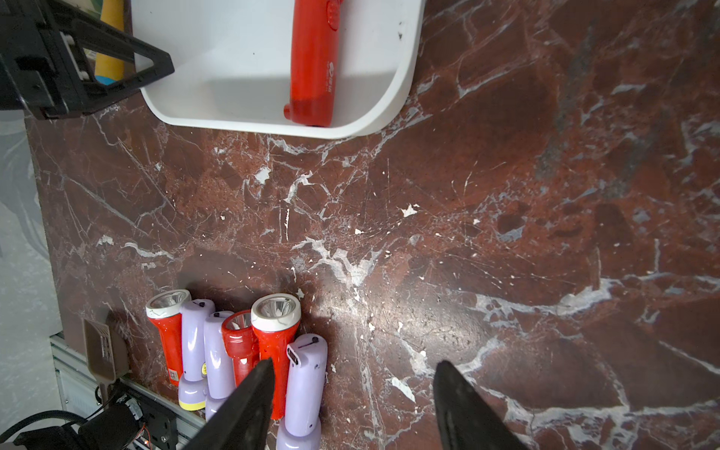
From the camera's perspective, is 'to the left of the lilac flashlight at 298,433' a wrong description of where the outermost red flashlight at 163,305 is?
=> No
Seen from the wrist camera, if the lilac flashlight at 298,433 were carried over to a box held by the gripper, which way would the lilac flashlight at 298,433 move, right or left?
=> Right
